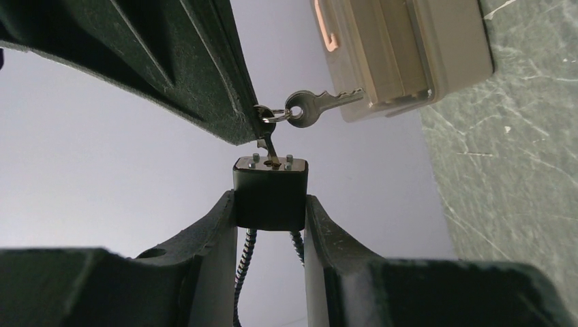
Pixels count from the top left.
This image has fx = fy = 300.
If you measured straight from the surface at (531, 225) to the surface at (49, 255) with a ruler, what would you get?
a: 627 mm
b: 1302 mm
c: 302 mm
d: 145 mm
a: 627 mm
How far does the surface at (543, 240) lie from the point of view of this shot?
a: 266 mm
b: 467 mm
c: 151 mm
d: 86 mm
b: 467 mm
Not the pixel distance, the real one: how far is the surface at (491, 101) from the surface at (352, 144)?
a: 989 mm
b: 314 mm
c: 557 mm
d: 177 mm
b: 314 mm
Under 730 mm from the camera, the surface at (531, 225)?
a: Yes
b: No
a: Yes
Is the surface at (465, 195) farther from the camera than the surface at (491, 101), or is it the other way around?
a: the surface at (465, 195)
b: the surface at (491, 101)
a: the surface at (465, 195)
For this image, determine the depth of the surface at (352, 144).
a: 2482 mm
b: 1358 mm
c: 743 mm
c: 743 mm
